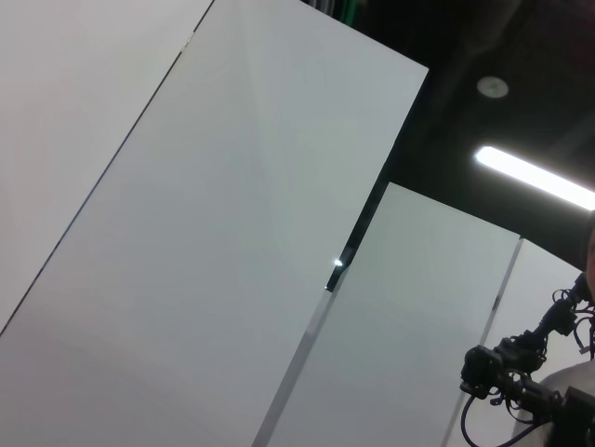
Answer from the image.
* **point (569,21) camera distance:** 307 cm
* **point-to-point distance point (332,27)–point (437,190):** 415 cm
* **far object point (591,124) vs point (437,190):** point (437,190)
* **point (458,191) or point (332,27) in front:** point (332,27)
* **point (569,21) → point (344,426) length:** 272 cm
